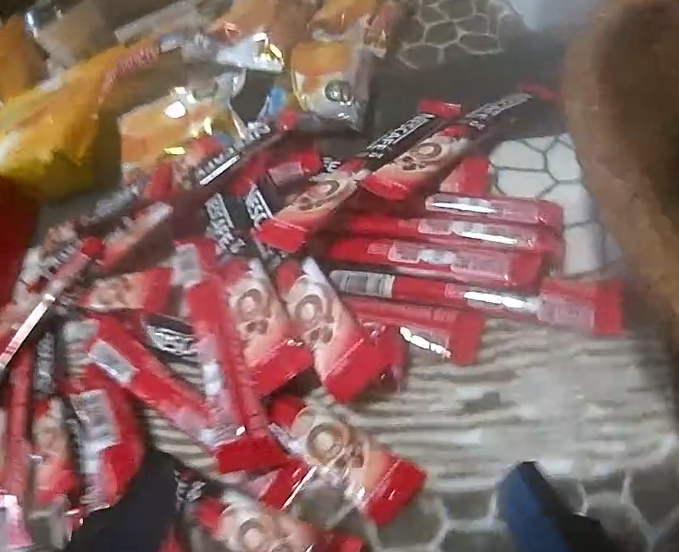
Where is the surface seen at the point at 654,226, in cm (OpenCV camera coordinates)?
(9.4, -1.7, 13.0)

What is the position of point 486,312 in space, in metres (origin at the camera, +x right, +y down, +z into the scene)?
(0.062, 0.015, 0.207)

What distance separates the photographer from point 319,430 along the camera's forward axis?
19.4cm

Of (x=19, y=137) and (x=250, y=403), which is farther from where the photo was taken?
(x=19, y=137)

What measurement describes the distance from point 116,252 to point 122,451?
4.89 inches

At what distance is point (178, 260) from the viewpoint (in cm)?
26.5

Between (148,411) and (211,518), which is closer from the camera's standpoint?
(211,518)

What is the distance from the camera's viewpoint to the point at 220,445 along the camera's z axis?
0.632ft

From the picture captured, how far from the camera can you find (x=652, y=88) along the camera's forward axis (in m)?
0.212

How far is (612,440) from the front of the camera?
16.4 cm

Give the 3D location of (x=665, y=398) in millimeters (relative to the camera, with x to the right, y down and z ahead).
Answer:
(130, 45, 165)

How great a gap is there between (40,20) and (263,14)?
0.798ft

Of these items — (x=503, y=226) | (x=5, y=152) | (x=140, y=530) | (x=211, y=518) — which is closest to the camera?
(x=140, y=530)

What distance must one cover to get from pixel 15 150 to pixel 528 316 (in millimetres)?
384

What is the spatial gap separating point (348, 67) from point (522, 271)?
0.180 meters

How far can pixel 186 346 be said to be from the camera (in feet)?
0.769

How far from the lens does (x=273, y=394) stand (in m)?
0.206

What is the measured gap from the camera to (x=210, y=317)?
0.230 meters

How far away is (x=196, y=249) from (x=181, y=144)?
0.284ft

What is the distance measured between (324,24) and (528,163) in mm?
186

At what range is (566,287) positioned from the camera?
0.197m

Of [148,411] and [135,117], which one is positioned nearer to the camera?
[148,411]

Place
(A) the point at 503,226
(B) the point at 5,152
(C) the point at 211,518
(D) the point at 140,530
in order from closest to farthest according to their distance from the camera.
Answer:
(D) the point at 140,530 < (C) the point at 211,518 < (A) the point at 503,226 < (B) the point at 5,152
